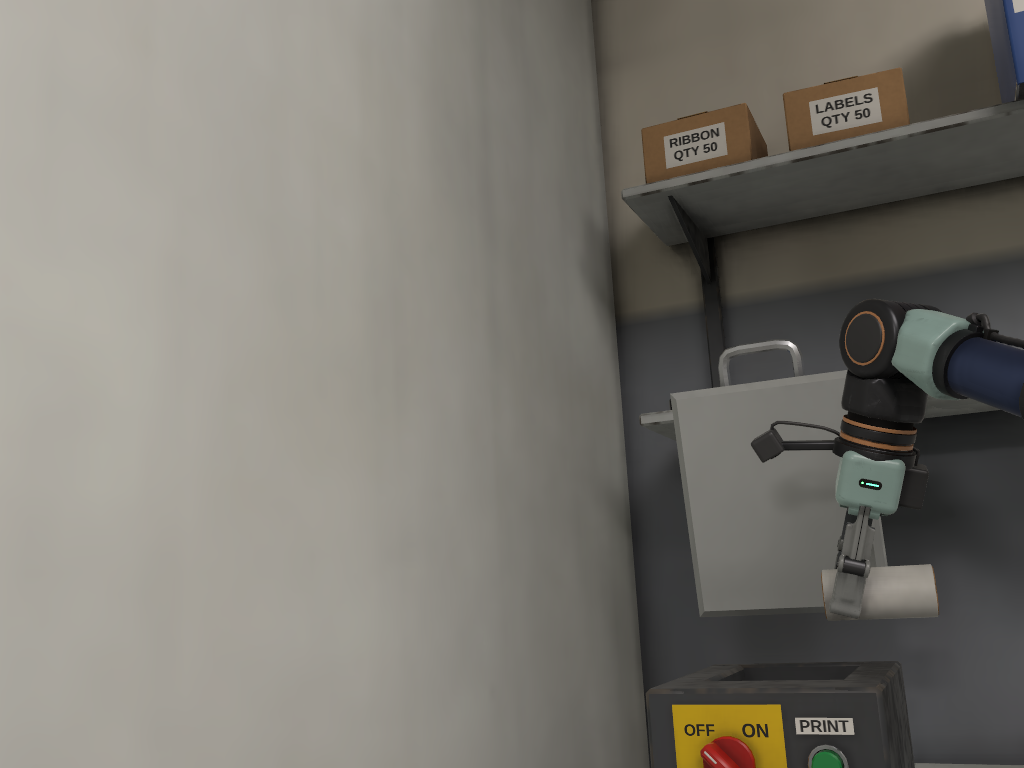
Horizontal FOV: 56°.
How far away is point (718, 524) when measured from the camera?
1061 millimetres

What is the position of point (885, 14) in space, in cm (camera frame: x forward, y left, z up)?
(138.7, -53.3, 52.7)

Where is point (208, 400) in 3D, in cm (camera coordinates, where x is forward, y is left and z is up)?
(63.9, 20.0, -1.1)

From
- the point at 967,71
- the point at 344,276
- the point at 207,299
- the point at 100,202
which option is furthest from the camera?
the point at 967,71

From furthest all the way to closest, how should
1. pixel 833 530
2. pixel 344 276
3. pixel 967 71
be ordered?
pixel 967 71 > pixel 833 530 > pixel 344 276

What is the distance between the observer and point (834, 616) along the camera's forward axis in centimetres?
88.5

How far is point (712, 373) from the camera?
1392mm

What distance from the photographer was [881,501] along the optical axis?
84.1 cm

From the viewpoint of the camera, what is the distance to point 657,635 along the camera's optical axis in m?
1.373

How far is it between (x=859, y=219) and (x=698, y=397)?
1.531ft

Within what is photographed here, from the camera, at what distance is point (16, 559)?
495mm

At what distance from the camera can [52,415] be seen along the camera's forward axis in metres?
0.526

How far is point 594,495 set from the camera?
1.289 metres

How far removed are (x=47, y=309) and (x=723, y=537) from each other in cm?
74.5

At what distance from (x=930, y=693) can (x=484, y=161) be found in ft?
2.805

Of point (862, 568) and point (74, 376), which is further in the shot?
point (862, 568)

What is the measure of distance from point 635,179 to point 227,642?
107.4 cm

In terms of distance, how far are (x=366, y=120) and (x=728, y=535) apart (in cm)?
57.3

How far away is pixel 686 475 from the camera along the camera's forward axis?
3.526 feet

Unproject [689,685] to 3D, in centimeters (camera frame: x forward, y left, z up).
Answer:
(88.2, -16.1, -27.4)

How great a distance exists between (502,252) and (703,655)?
635mm

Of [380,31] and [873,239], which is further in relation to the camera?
[873,239]

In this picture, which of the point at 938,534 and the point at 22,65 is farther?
the point at 938,534
